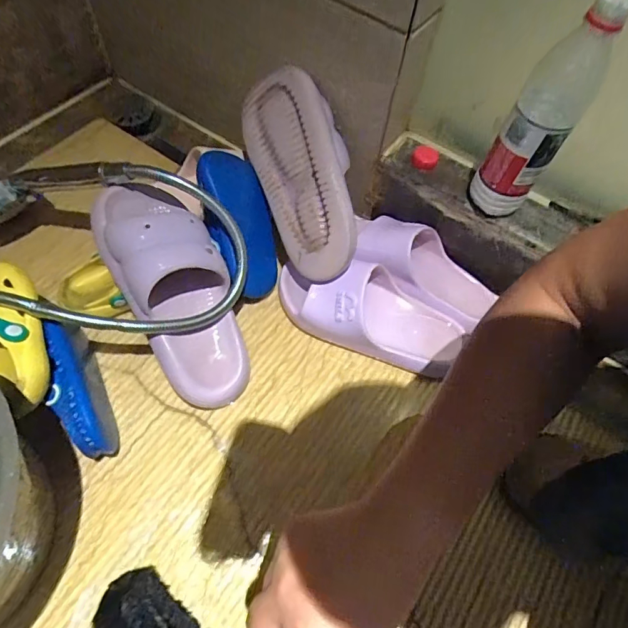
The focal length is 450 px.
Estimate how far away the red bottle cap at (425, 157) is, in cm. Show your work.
Opposite edges: (410, 158), (439, 158)
True span across the line of sight ≈ 3.6 cm
Span in pixels = 439 − 410 = 29 px
Distance from the camera = focal length × true span / span in pixels = 450 × 3.6 / 29 = 55.9 cm
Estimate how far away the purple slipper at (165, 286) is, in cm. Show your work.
Opposite edges: (112, 185), (231, 403)
True span across the line of sight ≈ 26.8 cm
Span in pixels = √((231 − 112)² + (403 − 185)²) = 248 px
Distance from the camera = focal length × true span / span in pixels = 450 × 26.8 / 248 = 48.6 cm
